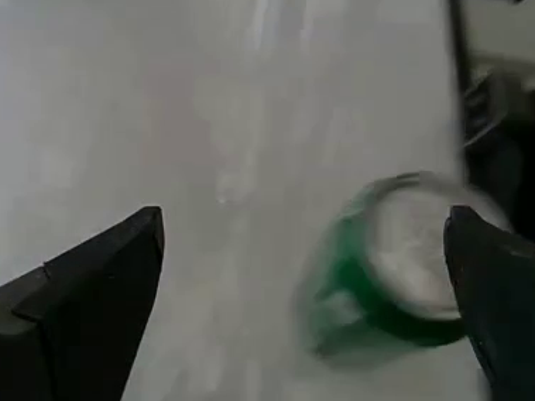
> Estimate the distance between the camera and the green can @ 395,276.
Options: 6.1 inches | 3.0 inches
6.1 inches
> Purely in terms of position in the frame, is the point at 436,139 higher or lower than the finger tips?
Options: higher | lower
higher
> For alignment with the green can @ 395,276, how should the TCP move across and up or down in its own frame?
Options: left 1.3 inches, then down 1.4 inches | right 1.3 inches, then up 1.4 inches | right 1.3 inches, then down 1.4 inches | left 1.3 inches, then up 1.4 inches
right 1.3 inches, then down 1.4 inches
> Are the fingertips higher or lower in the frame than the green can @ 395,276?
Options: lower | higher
higher
